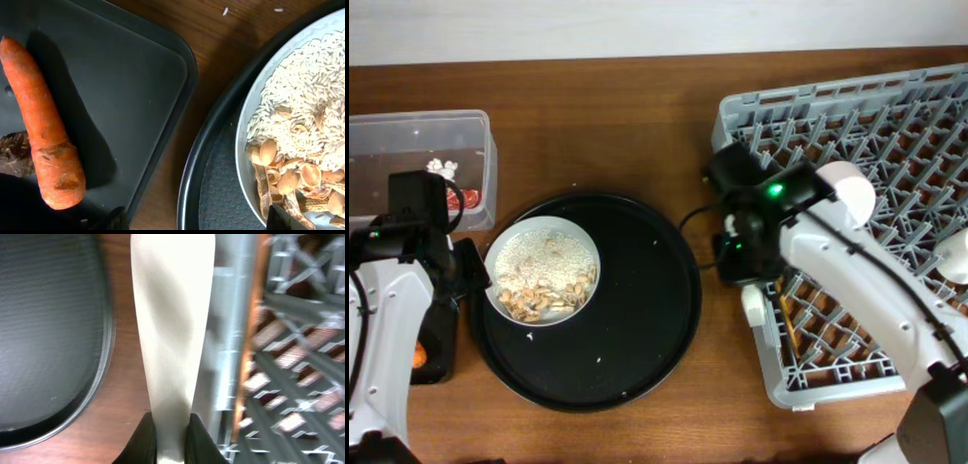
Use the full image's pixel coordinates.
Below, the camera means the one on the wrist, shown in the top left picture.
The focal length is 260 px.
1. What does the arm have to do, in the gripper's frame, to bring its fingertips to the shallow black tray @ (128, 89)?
Left by 54 mm, up by 13 mm, forward by 120 mm
